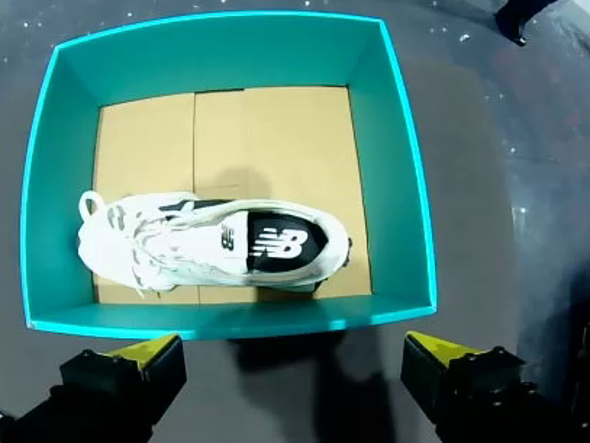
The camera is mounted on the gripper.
### A graduated filter darkens the photo progressively toward its top edge. Which of the teal shoebox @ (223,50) or the shoe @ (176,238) gets darkened more?
the teal shoebox

### Using screen coordinates where y increases downward, is the dy needed to move a cursor from the teal shoebox to the shoe negative or positive?
positive

### Nudging the shoe so it sits further from the image's vertical centre line means moving it which way, right or left?
left

